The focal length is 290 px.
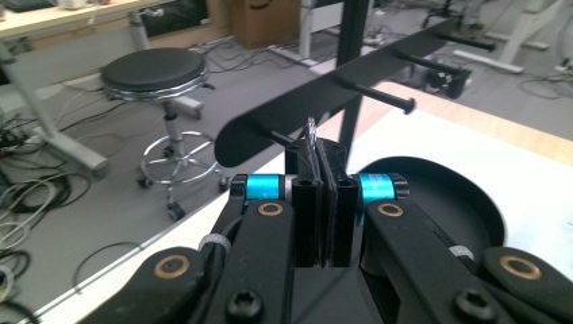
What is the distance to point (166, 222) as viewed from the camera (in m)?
1.087

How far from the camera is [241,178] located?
94 millimetres

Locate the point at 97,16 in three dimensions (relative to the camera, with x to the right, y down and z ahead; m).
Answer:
(-0.754, -0.582, 1.162)

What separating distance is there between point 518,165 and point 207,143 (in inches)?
43.69

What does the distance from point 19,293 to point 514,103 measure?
2584mm

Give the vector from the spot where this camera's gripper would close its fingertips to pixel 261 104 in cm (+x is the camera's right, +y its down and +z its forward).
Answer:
(-2.1, -3.3, 1.6)

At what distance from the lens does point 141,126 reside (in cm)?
155.8

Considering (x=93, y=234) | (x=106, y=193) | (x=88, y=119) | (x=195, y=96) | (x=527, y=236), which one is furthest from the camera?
(x=195, y=96)

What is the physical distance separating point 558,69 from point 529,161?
105.18 inches

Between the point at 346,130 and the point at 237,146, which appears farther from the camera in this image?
the point at 346,130

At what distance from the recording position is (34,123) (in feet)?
4.786

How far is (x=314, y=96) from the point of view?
0.503 feet

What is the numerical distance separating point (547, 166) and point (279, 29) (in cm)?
237.2

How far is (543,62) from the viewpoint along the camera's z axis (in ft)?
7.812

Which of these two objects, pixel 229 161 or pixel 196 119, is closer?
pixel 229 161

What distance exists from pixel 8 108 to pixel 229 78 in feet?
4.125

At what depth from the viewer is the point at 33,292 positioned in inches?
34.78

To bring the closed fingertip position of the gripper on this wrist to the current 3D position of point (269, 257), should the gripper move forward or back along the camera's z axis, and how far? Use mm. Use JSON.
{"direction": "back", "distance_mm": 55}

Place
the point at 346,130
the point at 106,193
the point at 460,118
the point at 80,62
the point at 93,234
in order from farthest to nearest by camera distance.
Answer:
the point at 80,62 > the point at 106,193 > the point at 93,234 > the point at 460,118 > the point at 346,130

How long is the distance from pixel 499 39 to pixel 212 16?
105.59 inches

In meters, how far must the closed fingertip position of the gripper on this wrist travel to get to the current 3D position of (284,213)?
0.043

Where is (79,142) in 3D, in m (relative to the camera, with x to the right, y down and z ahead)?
(-1.024, -0.098, 1.436)

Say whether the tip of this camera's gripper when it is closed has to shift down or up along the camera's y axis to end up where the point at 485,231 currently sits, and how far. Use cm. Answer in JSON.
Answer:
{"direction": "down", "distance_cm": 6.6}

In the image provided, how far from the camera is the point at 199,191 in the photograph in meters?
1.194

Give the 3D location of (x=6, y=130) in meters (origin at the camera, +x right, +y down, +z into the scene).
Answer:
(-1.327, -0.151, 1.378)

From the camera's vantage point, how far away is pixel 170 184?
1135mm
